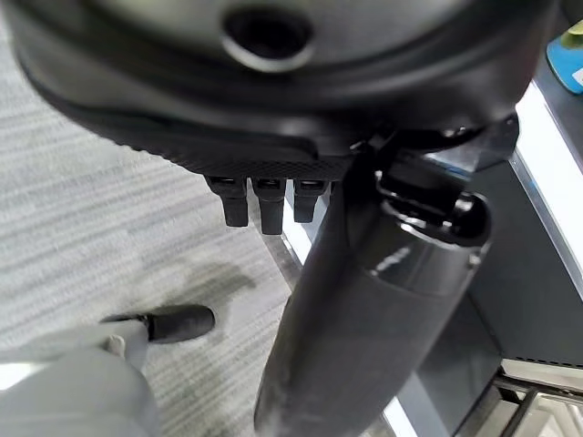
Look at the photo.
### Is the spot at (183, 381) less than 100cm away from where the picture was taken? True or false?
true

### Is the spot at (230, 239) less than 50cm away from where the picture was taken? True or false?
false

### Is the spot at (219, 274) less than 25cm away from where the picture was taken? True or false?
false

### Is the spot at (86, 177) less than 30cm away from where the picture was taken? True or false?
false

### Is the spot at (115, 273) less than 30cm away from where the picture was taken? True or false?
false

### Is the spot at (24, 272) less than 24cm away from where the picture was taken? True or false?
false

